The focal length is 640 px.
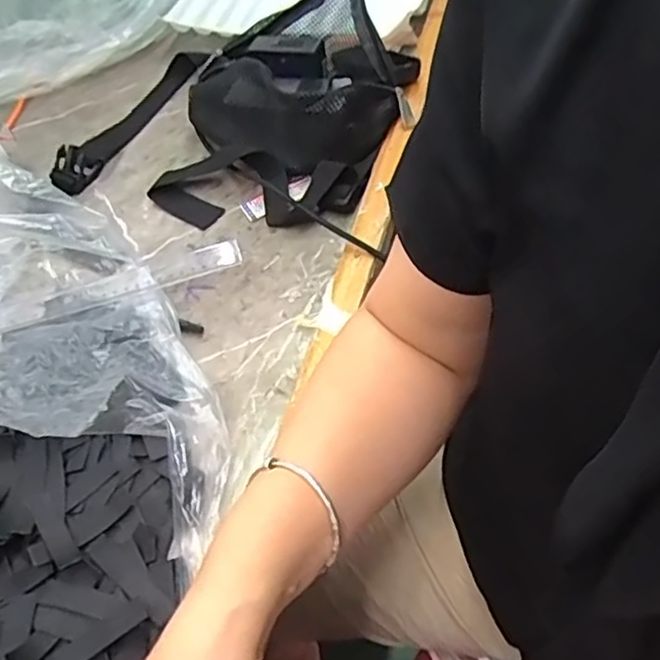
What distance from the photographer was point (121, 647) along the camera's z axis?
384 mm

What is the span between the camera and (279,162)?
2.061ft

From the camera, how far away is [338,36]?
2.434 ft

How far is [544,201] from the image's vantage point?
244 millimetres

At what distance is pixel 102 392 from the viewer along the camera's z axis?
47.0cm

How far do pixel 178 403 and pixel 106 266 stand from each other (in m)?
0.18

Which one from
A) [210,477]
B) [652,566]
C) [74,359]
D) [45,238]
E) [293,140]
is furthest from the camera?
[293,140]

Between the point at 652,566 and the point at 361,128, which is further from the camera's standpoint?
the point at 361,128

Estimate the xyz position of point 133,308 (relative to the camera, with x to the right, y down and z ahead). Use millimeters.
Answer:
(-164, -19, 535)

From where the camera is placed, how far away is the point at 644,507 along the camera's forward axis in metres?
0.24

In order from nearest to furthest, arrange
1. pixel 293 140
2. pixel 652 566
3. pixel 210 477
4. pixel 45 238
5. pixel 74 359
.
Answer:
pixel 652 566 < pixel 210 477 < pixel 74 359 < pixel 45 238 < pixel 293 140

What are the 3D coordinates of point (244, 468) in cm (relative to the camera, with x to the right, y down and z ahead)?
(-6.1, 9.8, 45.7)

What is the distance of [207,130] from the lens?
655 millimetres

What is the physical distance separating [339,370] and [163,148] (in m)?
0.43

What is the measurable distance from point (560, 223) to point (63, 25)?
2.390ft

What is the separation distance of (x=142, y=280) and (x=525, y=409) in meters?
0.38

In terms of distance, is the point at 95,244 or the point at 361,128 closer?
the point at 95,244

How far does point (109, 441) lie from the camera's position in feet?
1.53

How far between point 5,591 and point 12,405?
133 mm

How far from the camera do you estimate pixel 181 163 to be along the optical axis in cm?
67.5

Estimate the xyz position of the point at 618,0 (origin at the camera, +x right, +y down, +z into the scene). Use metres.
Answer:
(0.093, -0.107, 0.206)

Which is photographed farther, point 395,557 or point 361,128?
point 361,128

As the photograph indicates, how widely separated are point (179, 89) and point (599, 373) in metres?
0.65
